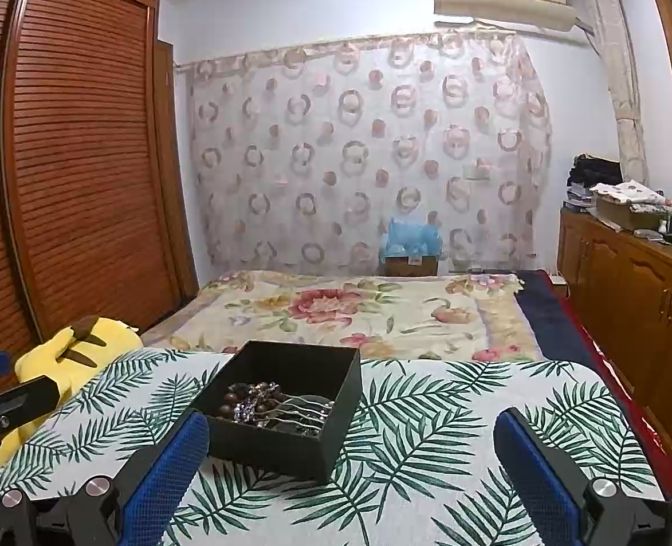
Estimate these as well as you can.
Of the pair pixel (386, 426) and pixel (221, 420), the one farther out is pixel (386, 426).
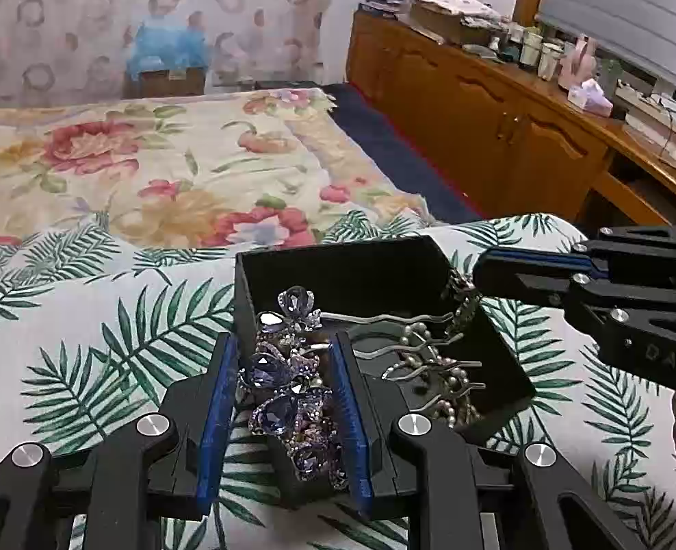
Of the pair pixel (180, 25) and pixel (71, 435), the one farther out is pixel (180, 25).
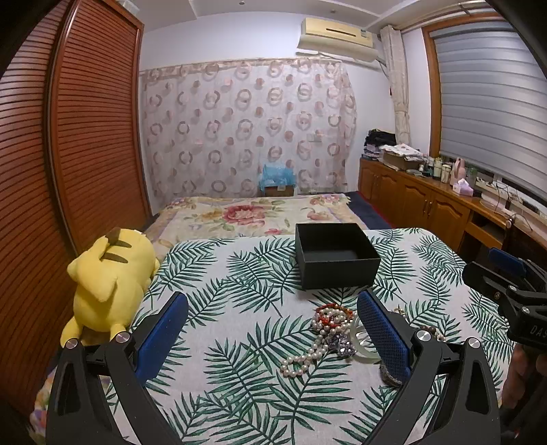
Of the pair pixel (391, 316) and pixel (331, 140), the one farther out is pixel (331, 140).
